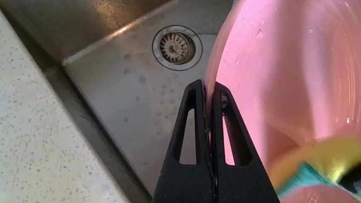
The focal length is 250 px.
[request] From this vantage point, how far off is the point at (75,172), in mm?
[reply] approx. 277 millimetres
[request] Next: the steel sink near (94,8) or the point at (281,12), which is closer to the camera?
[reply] the point at (281,12)
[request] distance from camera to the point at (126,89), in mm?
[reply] approx. 542 millimetres
